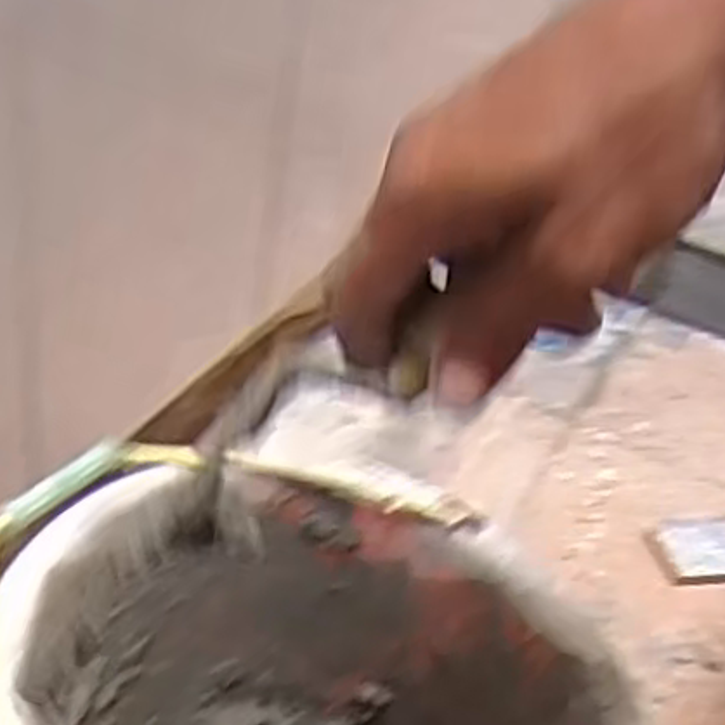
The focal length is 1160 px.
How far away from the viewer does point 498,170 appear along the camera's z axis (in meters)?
0.32

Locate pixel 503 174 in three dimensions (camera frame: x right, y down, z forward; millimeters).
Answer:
(37, -50, 322)

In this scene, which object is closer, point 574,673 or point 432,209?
point 432,209

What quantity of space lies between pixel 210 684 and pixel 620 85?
45.2 centimetres

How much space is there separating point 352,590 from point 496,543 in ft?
0.30

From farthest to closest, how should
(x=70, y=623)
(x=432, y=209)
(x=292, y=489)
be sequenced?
(x=292, y=489)
(x=70, y=623)
(x=432, y=209)

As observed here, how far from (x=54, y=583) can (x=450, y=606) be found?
0.20 metres

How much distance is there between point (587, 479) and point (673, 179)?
650 millimetres

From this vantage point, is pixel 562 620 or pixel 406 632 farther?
pixel 406 632

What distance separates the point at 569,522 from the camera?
899mm

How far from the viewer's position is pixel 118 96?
105.2cm

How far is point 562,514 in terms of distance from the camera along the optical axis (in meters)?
0.91

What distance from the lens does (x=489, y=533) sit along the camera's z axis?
578 mm

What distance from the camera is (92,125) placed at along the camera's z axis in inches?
41.87

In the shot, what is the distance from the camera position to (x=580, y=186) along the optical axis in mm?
312

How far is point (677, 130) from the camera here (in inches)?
12.03

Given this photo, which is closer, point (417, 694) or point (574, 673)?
point (574, 673)

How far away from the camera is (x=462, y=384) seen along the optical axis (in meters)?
0.36

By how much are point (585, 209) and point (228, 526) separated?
136 millimetres

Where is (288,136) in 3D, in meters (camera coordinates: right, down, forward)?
(-0.075, -0.221, 1.155)

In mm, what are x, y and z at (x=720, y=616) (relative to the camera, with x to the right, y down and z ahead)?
(248, 180, 847)

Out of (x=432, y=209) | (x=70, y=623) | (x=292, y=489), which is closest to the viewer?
(x=432, y=209)

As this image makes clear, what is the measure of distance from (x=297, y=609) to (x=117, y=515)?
0.444 feet
